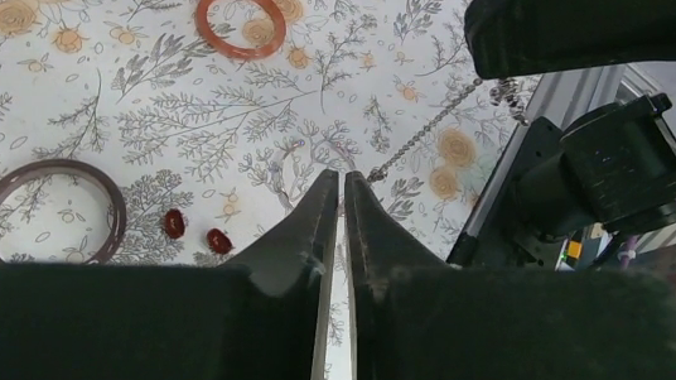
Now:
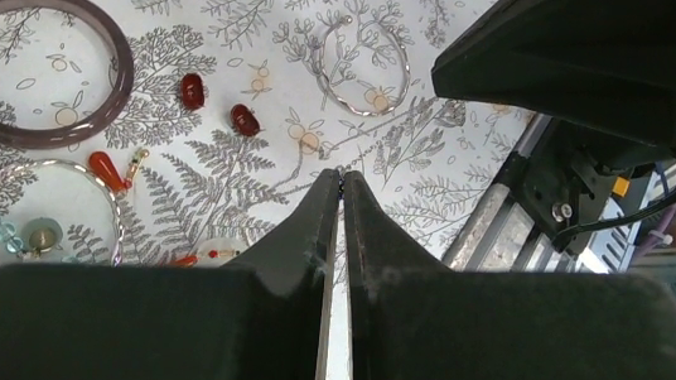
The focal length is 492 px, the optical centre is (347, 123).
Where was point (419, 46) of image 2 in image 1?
[366, 154]
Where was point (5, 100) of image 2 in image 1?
[27, 252]
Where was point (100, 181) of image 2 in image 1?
hidden
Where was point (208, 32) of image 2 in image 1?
[185, 172]
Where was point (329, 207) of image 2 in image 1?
on the gripper
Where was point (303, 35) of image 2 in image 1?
[264, 162]
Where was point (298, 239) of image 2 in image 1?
on the gripper
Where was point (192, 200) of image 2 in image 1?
hidden
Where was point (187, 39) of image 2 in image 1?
[168, 181]
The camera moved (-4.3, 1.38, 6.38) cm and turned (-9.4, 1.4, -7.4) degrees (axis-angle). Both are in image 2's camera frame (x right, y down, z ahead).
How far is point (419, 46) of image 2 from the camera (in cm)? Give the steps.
Same point in image 1: (366, 154)
Lens distortion: small
With the camera's turn undone = (366, 154) rotated by (9.4, -1.4, 7.4) degrees = (355, 75)
Parallax in x = 355 - 419 = -64 px
Pixels from centre = 355 - 347 = 8 px
Depth = (focal length * move right - pixels from centre * move ahead) / parallax = (492 * (-4.3) - 8 * 6.38) / (-64) = (-2115.6 - 51.04) / (-64) = -2166.64 / (-64) = 33.9 cm
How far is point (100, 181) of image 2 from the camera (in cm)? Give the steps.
Same point in image 1: hidden, so can't triangulate
Depth by eye: about 22.4 cm
